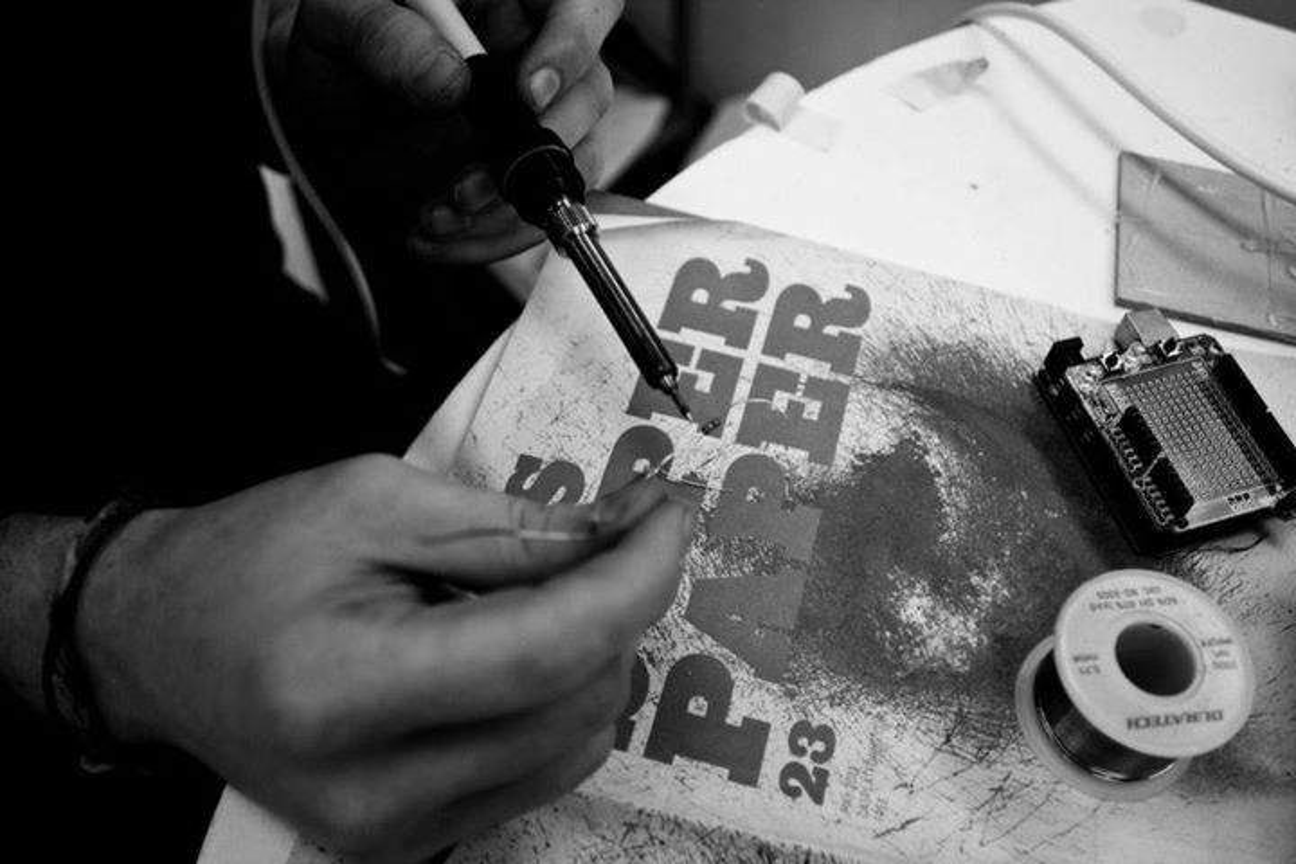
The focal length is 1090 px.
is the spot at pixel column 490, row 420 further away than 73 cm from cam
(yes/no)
No.
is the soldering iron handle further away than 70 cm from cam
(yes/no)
No.
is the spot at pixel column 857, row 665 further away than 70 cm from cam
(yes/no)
No.
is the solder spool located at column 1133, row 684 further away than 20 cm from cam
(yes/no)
Yes.
